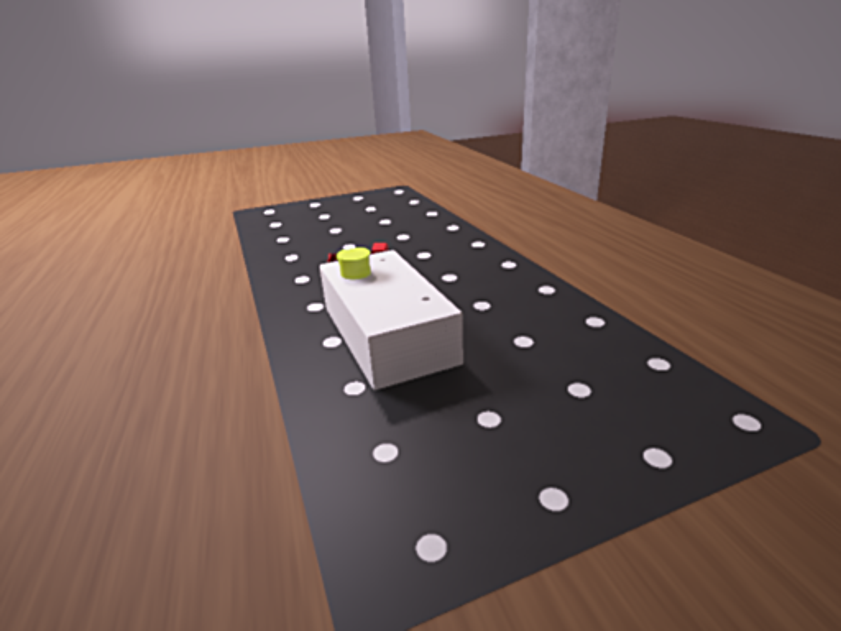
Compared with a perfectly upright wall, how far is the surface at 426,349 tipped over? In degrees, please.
0
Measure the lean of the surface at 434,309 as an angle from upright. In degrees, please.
90
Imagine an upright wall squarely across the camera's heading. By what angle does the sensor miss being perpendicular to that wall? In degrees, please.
61
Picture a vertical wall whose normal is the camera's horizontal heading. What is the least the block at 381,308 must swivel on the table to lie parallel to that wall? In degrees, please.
67
